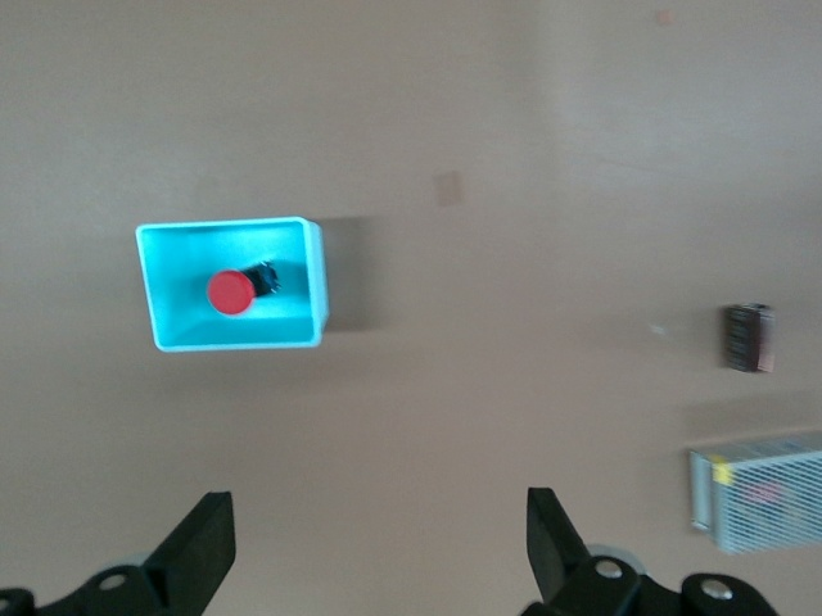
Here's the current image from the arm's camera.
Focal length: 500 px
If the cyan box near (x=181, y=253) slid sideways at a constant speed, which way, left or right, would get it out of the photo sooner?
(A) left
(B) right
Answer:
(A)
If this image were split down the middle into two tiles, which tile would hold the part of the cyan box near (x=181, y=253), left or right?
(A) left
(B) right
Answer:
(A)
